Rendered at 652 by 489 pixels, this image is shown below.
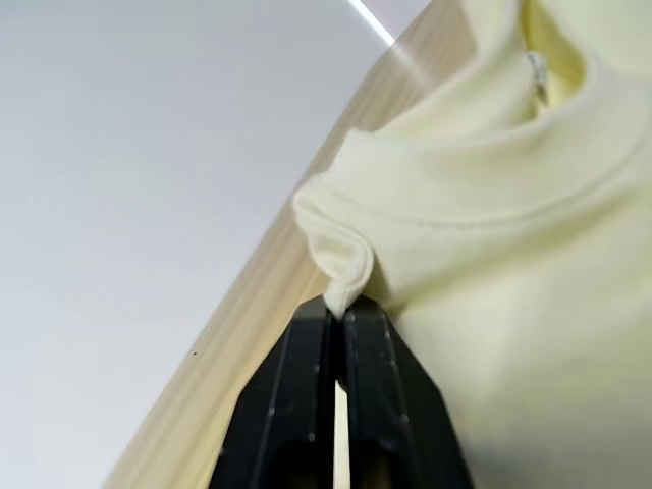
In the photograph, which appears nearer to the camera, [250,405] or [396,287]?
[250,405]

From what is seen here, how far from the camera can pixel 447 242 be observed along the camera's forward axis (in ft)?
0.28

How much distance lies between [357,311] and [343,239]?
2.1 centimetres

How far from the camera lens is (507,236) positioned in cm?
8.5

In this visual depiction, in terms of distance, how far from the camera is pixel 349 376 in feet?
0.20

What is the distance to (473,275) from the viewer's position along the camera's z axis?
88 mm

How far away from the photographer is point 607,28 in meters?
0.14

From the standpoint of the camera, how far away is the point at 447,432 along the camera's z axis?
54 millimetres

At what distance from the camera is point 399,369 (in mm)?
61

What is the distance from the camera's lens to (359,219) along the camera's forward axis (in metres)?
0.09

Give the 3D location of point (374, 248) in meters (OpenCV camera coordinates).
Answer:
(0.011, -0.004, 0.084)

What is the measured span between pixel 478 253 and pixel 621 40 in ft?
0.48

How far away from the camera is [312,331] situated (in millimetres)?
70

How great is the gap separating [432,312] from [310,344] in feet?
0.14

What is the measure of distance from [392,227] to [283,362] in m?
0.05

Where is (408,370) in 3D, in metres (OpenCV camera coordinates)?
(0.015, 0.021, 0.061)

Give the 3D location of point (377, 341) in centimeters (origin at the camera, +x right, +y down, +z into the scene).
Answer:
(1.0, 1.7, 6.7)

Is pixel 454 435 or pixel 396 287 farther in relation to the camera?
pixel 396 287

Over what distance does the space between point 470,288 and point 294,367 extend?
2.22 inches
